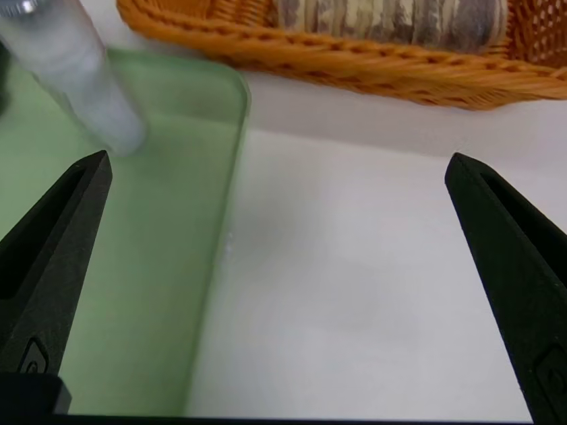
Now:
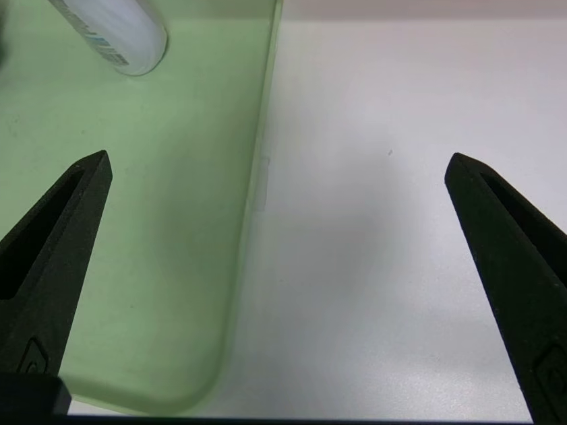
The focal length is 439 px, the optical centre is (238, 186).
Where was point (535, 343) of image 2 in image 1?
on the gripper
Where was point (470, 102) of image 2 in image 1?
[385, 217]
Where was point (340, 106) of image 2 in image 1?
[288, 207]
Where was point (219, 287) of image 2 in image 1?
[176, 353]
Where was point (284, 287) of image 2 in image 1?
[232, 356]
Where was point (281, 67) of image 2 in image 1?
[242, 168]
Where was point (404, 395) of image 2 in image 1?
out of view
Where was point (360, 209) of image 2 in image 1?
[297, 295]
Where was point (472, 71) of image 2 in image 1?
[389, 192]
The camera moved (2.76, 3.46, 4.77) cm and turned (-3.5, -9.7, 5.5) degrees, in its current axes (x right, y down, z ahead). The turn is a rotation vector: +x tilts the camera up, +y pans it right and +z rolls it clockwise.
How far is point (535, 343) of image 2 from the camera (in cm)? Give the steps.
In image 1: it moves with the camera, so can't triangulate
Estimated depth ~ 7.9 cm
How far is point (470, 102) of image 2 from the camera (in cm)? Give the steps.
In image 1: (385, 217)
Lens distortion: small
With the camera's turn undone = (385, 217) rotated by (3.5, 9.7, -5.5) degrees = (474, 172)
Disparity in y = 172 - 102 = 70 px
Pixels from centre = 172 - 186 = -14 px
Depth = (focal length * move down - pixels from centre * move ahead) / disparity = (439 * 3.46 - (-14) * 4.77) / 70 = (1518.94 - (-66.78)) / 70 = 1585.72 / 70 = 22.7 cm
